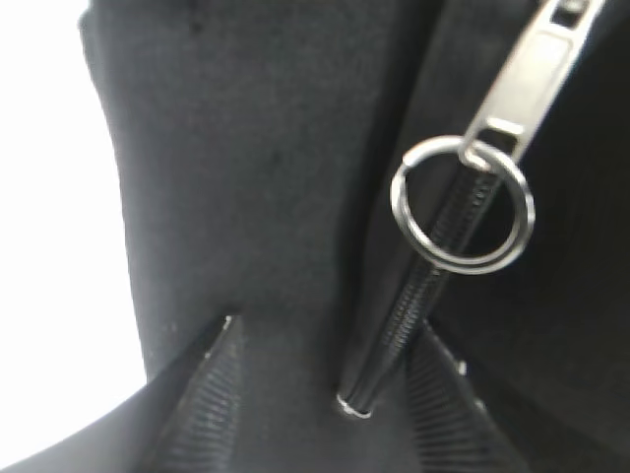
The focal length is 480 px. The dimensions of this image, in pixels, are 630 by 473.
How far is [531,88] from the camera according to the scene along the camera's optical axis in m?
0.08

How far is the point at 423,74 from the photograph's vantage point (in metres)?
0.09

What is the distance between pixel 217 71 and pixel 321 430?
3.72 inches

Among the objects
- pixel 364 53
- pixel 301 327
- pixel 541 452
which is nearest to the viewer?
pixel 541 452

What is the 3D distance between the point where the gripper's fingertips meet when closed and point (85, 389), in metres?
0.08

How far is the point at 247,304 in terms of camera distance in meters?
0.11

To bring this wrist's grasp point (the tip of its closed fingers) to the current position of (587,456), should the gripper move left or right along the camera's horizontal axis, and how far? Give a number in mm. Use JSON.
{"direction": "right", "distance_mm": 33}

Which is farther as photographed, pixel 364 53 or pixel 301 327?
pixel 301 327

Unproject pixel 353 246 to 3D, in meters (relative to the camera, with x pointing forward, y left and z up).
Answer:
(0.109, -0.008, -0.005)

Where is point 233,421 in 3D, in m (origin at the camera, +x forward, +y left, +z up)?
(0.110, 0.019, -0.045)

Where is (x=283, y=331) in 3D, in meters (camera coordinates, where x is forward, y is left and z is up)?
(0.118, 0.008, -0.027)

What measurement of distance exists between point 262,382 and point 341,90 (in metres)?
0.07

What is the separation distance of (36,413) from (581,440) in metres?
0.14

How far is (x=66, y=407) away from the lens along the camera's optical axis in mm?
141

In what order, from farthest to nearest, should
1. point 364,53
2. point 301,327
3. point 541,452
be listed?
1. point 301,327
2. point 364,53
3. point 541,452

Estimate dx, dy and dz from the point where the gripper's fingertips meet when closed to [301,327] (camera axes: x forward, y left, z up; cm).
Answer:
(-0.2, 0.6, 0.7)

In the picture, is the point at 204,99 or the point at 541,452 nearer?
the point at 541,452

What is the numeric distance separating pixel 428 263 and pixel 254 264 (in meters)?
0.04

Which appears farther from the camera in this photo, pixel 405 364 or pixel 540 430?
pixel 405 364

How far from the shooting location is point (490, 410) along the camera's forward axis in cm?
7.7

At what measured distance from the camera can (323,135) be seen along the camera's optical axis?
96 millimetres

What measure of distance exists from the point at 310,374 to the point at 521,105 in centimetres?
8.1

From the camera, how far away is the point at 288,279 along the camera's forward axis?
4.41 inches

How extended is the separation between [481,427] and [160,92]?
0.08 metres

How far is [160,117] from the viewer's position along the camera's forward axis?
0.09m

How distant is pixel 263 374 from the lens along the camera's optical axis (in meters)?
0.12
